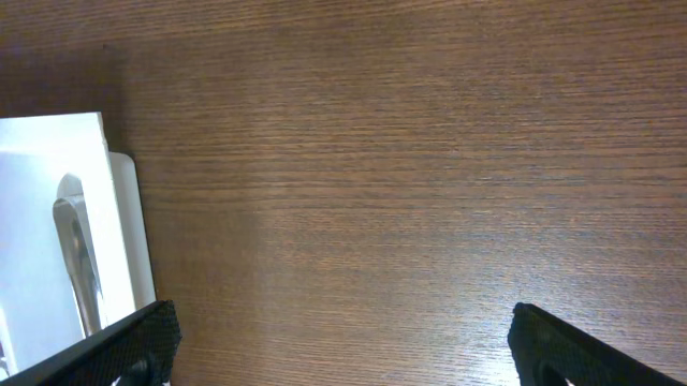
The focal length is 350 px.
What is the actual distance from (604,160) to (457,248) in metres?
0.085

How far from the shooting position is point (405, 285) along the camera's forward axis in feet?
0.670

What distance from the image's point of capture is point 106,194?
0.566 ft

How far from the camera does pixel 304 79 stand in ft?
0.633

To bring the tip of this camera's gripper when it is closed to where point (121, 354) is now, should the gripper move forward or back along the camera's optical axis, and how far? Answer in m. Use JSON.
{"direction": "back", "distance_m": 0.023}

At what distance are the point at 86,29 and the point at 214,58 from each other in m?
0.087

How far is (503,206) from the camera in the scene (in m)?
0.186

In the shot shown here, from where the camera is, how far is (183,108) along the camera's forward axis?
209 mm

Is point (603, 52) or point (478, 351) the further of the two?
point (478, 351)

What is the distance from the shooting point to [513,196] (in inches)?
7.27

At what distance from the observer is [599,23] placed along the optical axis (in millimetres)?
164

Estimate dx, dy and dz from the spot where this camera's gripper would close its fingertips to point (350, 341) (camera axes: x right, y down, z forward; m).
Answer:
(0.007, 0.059, 0.122)

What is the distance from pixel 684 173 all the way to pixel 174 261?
0.290 meters

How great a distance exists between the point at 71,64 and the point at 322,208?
18.3 cm

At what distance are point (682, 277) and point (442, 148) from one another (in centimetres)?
13.8

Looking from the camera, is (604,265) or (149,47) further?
(149,47)

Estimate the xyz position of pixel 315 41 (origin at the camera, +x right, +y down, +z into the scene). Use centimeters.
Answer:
(-1.4, -8.2, 18.8)

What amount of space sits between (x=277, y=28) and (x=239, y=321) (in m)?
0.182

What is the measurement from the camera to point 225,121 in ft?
0.674

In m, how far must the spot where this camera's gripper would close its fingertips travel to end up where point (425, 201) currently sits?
0.113

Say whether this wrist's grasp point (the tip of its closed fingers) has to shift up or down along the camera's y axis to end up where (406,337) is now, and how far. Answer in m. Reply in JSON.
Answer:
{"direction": "down", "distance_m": 0.053}

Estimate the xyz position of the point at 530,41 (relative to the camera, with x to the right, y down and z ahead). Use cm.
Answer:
(9.4, -7.4, 17.0)

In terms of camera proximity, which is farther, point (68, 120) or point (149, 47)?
point (149, 47)

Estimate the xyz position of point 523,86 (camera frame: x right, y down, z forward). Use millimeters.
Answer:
(92, -53, 174)

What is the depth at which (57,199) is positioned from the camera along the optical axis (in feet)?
0.734
